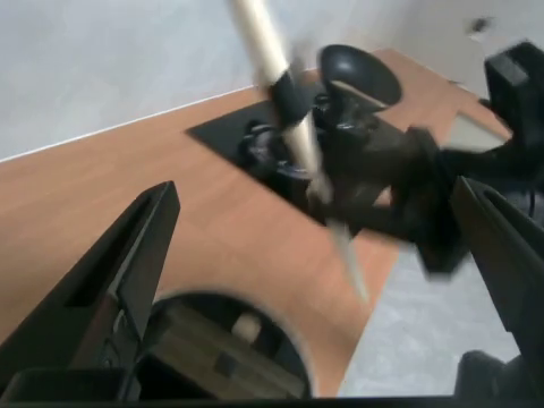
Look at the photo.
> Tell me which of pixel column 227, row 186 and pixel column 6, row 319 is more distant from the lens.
pixel column 227, row 186
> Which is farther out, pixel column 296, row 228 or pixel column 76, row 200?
pixel column 296, row 228
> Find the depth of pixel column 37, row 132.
52 cm
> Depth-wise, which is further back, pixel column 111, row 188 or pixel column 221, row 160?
pixel column 221, row 160
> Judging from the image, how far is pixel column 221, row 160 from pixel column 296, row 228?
18 cm
